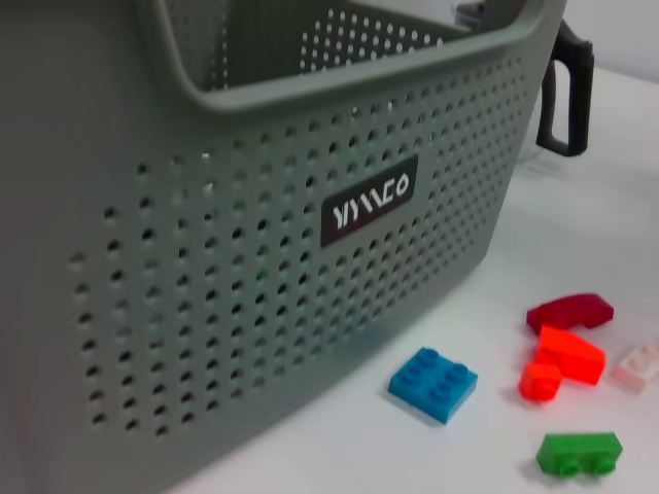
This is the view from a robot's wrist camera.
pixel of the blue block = (x=432, y=384)
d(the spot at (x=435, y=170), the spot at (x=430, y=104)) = 0.035 metres
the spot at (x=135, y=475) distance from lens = 0.222 metres
